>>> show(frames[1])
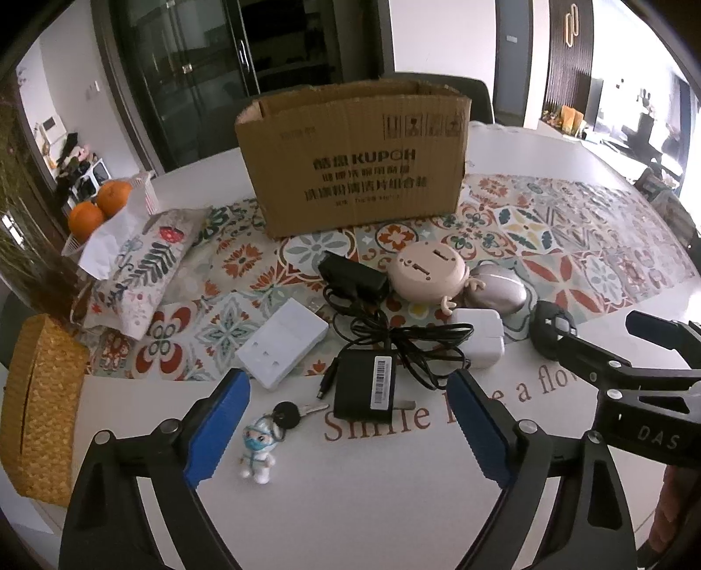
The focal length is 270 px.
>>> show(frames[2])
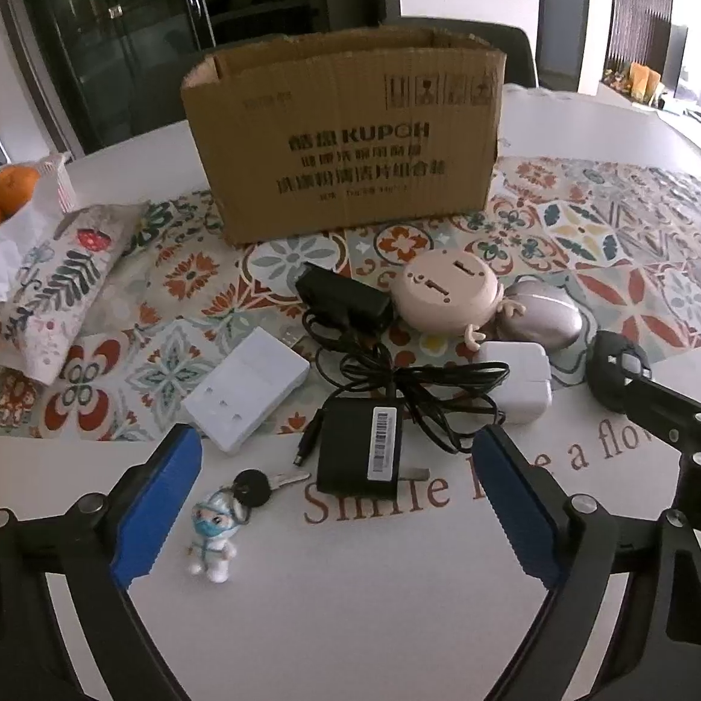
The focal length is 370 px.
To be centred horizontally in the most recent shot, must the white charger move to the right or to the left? left
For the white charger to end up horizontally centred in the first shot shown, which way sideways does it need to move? left
